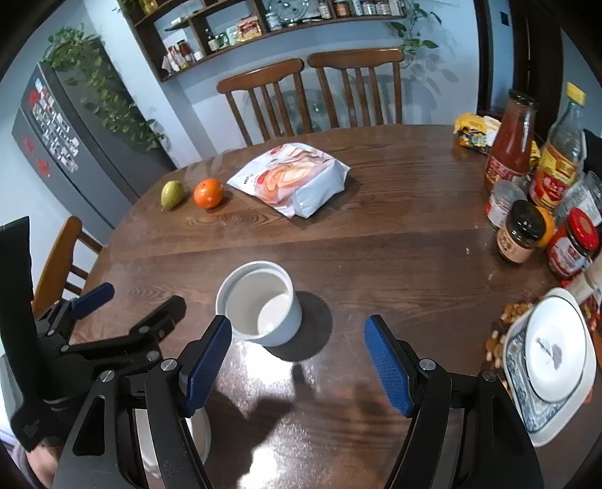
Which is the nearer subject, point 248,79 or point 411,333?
point 411,333

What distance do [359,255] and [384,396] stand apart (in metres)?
0.171

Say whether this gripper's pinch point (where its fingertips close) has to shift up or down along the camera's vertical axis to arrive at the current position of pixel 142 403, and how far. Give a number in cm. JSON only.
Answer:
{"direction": "down", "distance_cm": 2.1}

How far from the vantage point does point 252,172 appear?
43.2cm

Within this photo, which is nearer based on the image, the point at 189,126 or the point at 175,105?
the point at 175,105

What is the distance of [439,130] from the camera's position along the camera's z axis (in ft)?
1.329

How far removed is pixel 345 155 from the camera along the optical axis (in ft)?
1.367

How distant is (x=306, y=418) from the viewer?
0.196m

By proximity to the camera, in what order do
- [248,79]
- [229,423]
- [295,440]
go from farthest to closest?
[248,79] > [229,423] > [295,440]

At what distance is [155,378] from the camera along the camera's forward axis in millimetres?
66

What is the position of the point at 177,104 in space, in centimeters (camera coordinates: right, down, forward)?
(-71.8, -90.4, 100.6)

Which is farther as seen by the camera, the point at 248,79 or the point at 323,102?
the point at 323,102

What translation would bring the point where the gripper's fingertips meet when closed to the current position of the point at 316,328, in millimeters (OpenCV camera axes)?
(18, 42, 122)

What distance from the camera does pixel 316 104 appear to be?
3.505ft

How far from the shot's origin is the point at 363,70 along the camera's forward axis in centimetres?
79.6

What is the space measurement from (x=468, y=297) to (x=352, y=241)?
6.60 inches

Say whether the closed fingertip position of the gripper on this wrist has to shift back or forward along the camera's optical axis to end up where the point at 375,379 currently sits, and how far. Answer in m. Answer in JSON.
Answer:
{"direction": "forward", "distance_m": 0.073}

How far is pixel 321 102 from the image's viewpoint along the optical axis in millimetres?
1050

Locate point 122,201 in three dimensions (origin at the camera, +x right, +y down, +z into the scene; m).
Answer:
(-1.026, -0.330, 1.030)

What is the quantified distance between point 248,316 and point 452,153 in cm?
46.5

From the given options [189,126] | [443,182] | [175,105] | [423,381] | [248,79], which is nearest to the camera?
[423,381]

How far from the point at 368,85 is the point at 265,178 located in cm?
93.5

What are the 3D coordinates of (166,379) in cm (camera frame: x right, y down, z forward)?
(-4.8, 4.5, 6.7)

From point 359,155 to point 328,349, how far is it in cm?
35.4

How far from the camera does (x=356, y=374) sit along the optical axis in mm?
211

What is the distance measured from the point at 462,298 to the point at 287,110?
122.7 centimetres

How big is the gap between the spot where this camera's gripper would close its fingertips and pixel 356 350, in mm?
128
